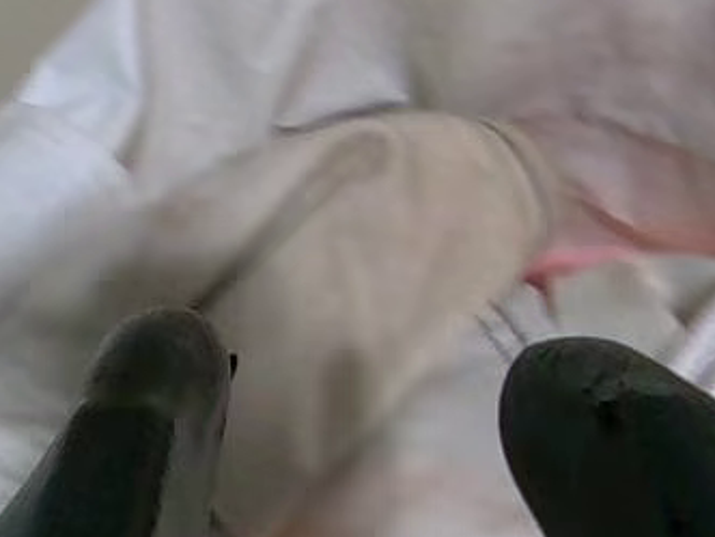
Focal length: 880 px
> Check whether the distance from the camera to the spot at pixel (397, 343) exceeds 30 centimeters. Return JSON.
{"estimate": false}
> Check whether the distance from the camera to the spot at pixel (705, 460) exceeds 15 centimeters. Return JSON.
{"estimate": false}
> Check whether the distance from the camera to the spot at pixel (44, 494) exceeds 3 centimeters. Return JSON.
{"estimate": true}
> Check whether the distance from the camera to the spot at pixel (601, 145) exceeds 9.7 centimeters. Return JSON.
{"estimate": true}
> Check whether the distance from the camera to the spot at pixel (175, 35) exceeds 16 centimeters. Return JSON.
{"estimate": true}
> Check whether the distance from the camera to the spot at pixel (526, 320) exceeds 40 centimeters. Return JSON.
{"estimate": false}
